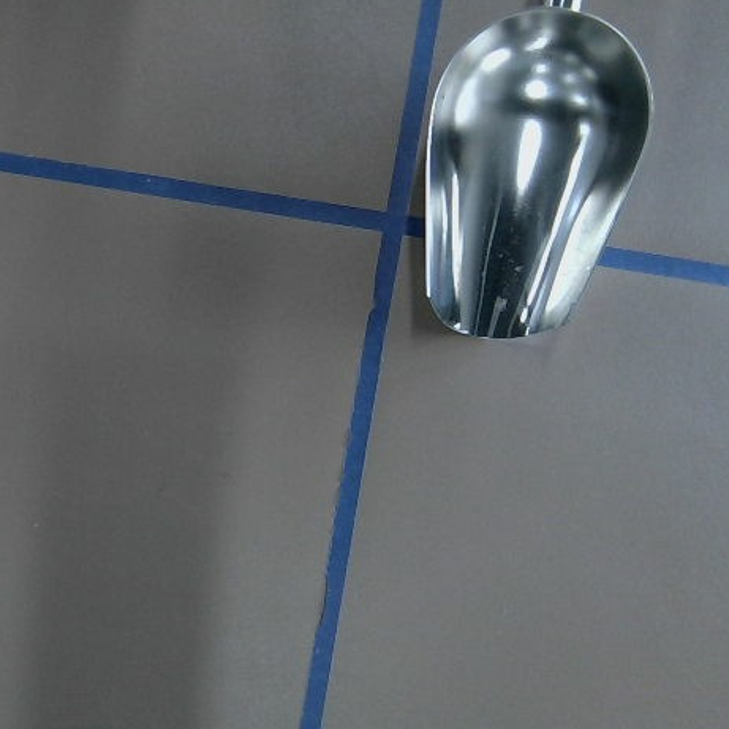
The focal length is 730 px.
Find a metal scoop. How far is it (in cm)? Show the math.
Position in the image: (532, 166)
Edge pixels: (429, 120), (628, 189)
Span in the image = sqrt((628 - 429)^2 + (189 - 120)^2) = 211 px
True span: about 9.5 cm
Distance from the camera = focal length * true span / span in the image = 730 * 9.5 / 211 = 32.9 cm
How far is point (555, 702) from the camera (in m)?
0.354
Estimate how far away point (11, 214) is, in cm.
37.1
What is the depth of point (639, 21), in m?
0.359
